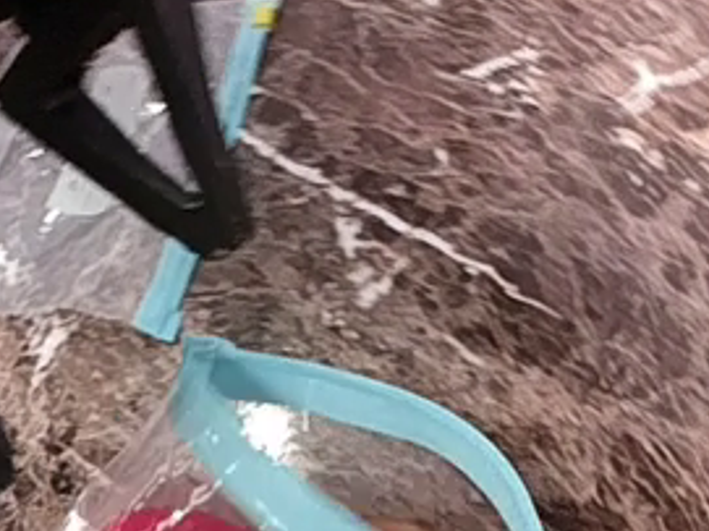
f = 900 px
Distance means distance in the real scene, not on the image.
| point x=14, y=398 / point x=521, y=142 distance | 9.0 inches |
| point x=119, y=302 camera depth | 13.2 inches |
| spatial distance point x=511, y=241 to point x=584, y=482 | 4.0 inches |
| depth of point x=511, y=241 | 13.6 inches |
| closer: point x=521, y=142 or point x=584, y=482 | Point x=584, y=482 |
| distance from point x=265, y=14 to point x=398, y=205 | 5.4 inches |
